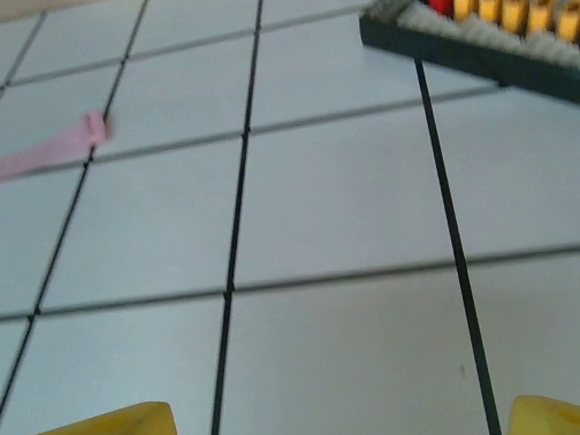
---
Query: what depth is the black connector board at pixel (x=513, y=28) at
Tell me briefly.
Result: Around 23.0 cm.
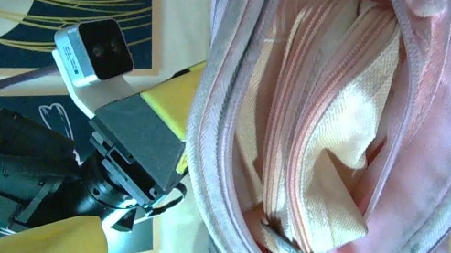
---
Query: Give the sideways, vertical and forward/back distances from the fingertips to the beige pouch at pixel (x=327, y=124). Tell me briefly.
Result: The fingertips need to go 1.9 cm to the right, 0.7 cm up and 4.3 cm forward.
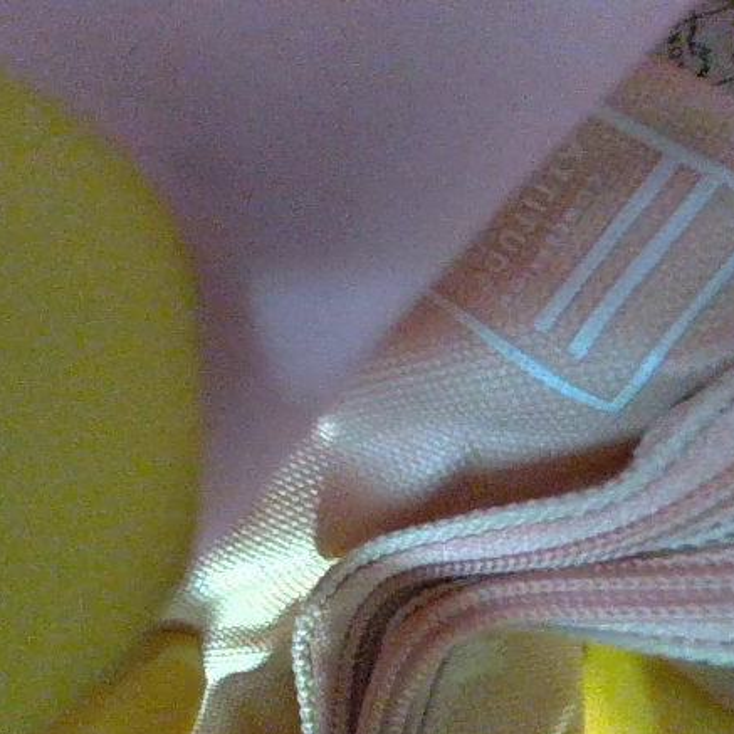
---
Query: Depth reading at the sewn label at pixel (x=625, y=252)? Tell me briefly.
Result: The camera is 8.3 cm from the sewn label at pixel (x=625, y=252).
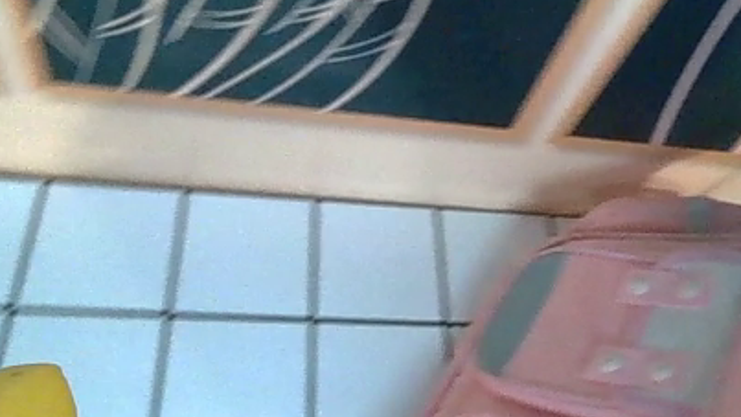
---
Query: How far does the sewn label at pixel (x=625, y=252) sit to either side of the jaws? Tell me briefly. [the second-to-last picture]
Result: 3.0 cm to the right to line up with the sewn label at pixel (x=625, y=252).
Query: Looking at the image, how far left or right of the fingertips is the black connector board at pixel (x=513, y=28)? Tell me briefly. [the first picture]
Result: Approximately 9.2 cm to the right.
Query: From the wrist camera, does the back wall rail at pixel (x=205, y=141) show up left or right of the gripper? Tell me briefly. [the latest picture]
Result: From what I can see, left.
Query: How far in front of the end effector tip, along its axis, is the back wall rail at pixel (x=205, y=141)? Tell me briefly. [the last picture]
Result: That'd be 38.5 cm.
